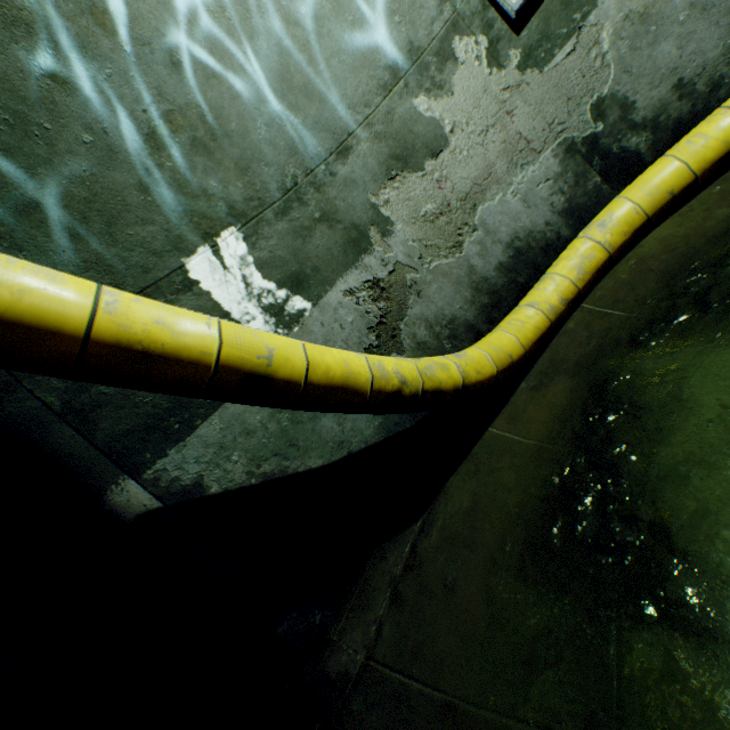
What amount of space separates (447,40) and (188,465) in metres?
4.42

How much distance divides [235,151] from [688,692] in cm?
429

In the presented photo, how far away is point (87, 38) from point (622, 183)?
464 cm

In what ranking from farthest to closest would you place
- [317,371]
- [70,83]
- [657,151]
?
[657,151] → [70,83] → [317,371]

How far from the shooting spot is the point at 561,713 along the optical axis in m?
1.60

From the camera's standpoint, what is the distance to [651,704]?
150 centimetres

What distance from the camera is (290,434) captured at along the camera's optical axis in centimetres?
286

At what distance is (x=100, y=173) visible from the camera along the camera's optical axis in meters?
2.50

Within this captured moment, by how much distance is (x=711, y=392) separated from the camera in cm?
231

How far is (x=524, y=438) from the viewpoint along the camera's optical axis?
306 centimetres

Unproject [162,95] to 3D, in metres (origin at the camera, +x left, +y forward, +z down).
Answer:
(1.50, 2.70, -1.99)

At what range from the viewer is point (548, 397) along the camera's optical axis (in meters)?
3.23

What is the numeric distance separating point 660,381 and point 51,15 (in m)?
4.46

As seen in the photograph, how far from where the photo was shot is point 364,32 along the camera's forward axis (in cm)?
338

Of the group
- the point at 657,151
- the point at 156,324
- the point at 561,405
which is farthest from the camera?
the point at 657,151

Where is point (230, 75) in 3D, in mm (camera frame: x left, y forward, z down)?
(1095, 2982, -2363)

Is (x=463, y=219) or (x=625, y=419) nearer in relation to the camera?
(x=625, y=419)

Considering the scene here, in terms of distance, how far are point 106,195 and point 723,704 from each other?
4123 mm

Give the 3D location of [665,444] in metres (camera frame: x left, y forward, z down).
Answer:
(-1.90, 2.30, 0.50)

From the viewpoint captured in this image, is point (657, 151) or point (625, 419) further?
point (657, 151)

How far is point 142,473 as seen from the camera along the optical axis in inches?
88.2

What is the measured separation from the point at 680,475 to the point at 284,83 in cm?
419

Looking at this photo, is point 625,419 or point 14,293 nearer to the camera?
point 14,293
